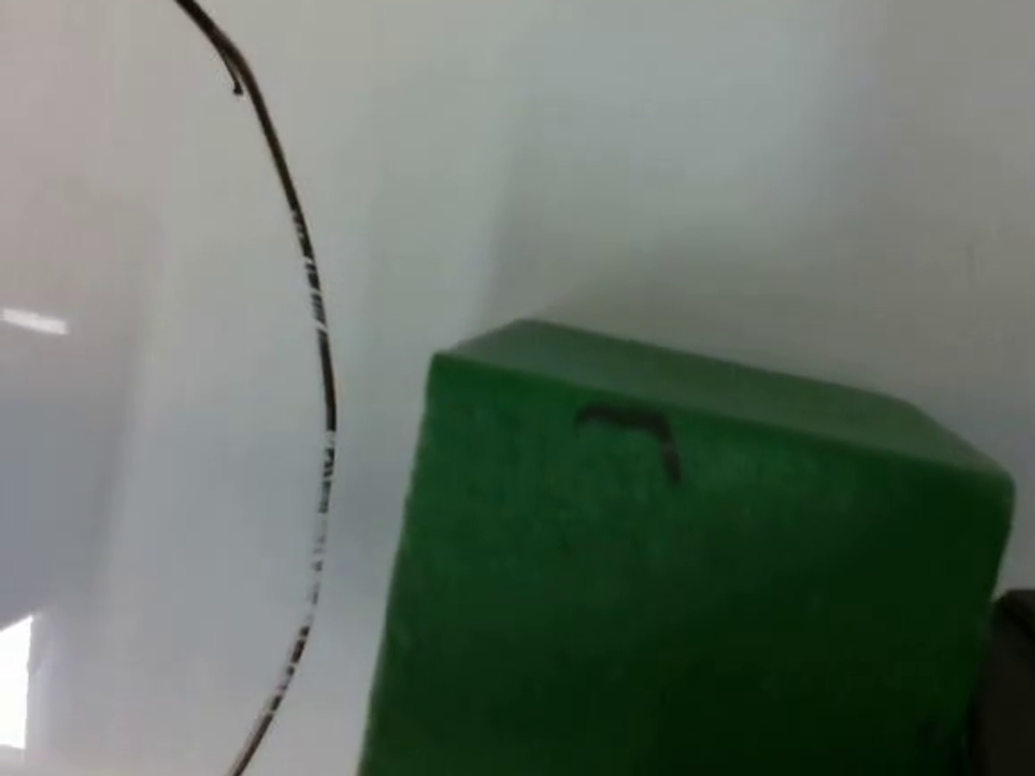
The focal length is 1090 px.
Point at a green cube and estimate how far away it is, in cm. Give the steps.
Location: (680, 582)
Endpoints: (400, 539), (981, 643)
Size in the image = sqrt((981 - 400)^2 + (643 - 539)^2) = 590 px
Real size: about 5.0 cm
Depth = focal length * real size / size in the image = 1090 * 5.0 / 590 = 9.2 cm
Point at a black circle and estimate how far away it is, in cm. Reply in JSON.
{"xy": [306, 329], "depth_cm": 14.9}
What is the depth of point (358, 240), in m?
0.15
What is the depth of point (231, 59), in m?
0.15
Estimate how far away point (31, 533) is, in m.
0.16
